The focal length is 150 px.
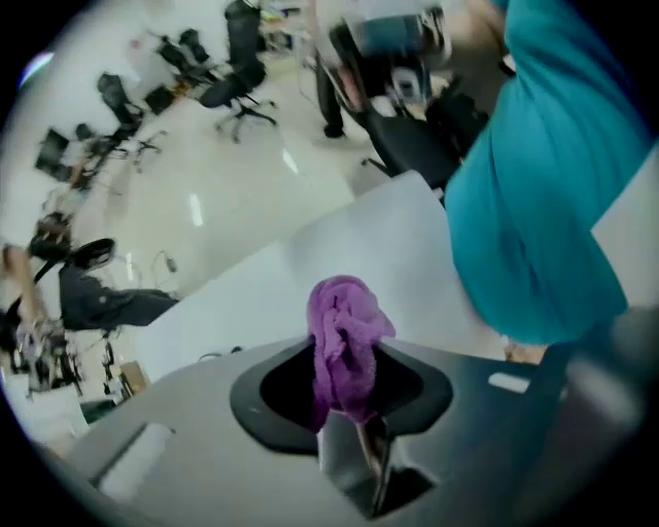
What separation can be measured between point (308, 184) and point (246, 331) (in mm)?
1175

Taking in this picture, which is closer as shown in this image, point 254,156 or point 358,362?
point 358,362

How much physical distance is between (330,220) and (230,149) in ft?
5.292

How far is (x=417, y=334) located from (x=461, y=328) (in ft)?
0.362

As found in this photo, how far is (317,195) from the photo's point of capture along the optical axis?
3.744 ft

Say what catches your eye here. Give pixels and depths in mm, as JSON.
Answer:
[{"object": "bunched purple cloth", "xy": [345, 330], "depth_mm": 98}]

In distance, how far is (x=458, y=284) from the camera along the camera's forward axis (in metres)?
0.264

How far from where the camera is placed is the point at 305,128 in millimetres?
1243

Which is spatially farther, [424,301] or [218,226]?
[218,226]

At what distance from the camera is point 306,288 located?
0.237 m

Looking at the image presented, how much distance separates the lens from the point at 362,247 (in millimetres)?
259

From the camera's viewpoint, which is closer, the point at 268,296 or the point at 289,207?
the point at 268,296

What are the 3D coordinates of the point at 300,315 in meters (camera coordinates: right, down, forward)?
(-0.049, 0.084, 0.229)

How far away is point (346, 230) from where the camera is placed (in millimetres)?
260

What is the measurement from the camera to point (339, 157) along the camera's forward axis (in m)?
1.225

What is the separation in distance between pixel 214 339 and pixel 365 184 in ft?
4.430

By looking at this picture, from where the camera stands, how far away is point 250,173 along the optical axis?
1105 mm

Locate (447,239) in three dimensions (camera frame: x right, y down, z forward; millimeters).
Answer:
(240, -46, 280)
